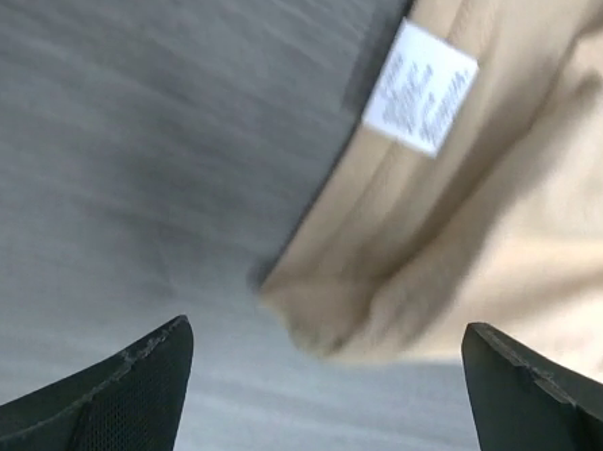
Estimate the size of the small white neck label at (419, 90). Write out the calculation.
True size ≈ 3.3 cm
Edge pixels: (395, 140), (443, 41)
Size in pixels = √((443 - 395)² + (140 - 41)²) = 110 px
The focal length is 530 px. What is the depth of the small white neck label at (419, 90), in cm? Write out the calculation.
Depth = focal length × true size / size in pixels = 530 × 3.3 / 110 = 15.9 cm
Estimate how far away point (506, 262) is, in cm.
20.0
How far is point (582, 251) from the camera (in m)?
0.21
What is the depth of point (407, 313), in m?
0.19
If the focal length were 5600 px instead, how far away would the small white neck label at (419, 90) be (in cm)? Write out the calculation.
Depth = focal length × true size / size in pixels = 5600 × 3.3 / 110 = 168.0 cm
